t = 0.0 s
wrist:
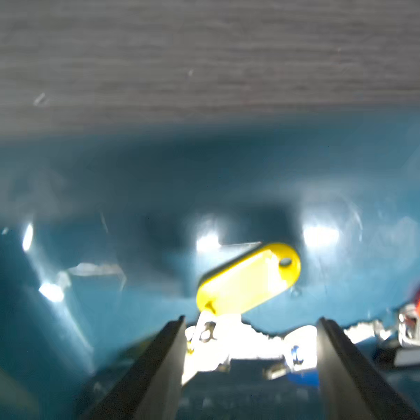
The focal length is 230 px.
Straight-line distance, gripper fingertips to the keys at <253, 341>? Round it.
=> The fingertips are 3 cm from the keys at <253, 341>.
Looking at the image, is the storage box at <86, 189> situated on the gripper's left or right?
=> Confirmed: left.
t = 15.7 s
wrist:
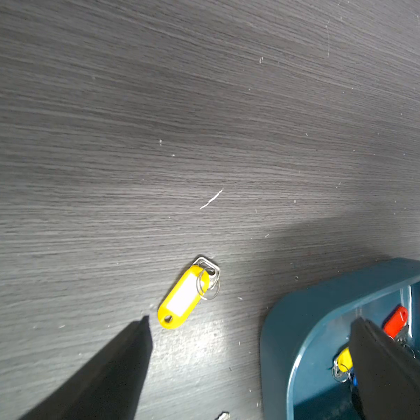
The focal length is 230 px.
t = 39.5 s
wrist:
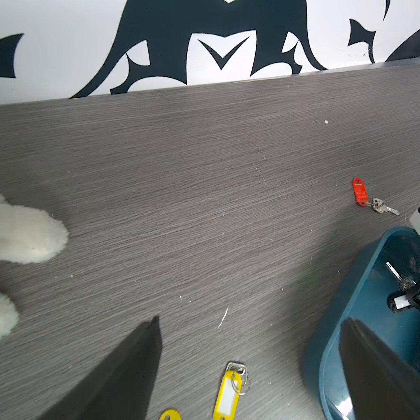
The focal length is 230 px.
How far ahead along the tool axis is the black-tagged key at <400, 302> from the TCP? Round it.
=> I'd say 16 cm.
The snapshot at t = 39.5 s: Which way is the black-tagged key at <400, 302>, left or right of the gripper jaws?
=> My answer: right.
